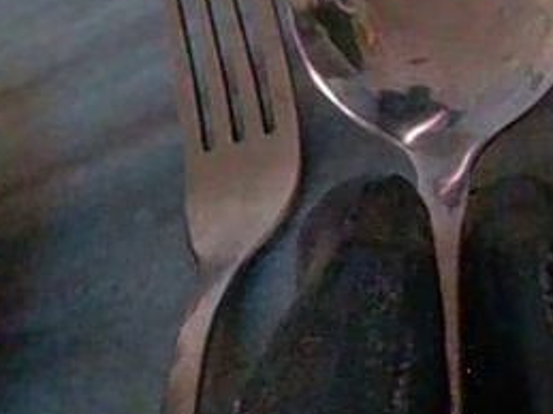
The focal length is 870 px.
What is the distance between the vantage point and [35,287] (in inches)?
6.04

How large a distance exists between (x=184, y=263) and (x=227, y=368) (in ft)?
0.079

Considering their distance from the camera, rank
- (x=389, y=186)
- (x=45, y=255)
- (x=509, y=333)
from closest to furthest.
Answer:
(x=509, y=333), (x=389, y=186), (x=45, y=255)

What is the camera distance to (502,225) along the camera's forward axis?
8.5cm

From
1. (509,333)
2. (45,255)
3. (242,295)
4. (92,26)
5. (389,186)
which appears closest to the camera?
(509,333)

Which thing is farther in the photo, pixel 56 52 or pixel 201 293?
pixel 56 52

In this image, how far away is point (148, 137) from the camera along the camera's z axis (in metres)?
0.161

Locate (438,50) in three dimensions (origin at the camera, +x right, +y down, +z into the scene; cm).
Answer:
(2.1, -2.1, 11.2)

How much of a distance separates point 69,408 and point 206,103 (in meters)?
0.058

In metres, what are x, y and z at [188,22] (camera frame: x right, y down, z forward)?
(-0.018, -0.038, 0.177)

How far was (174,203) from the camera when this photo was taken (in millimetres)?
147

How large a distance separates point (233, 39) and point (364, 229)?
8.6 centimetres

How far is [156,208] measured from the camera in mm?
149

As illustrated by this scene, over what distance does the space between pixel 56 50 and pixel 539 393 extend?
16.0cm

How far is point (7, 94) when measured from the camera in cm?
20.0

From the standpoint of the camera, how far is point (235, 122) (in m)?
0.147

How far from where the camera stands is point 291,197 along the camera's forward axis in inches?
5.09

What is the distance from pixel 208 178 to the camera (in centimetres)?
14.2

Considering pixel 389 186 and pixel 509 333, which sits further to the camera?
pixel 389 186

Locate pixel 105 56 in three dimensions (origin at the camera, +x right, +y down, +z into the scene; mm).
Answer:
(-36, -32, 187)

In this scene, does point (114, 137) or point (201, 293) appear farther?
point (114, 137)

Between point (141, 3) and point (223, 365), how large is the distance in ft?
0.333
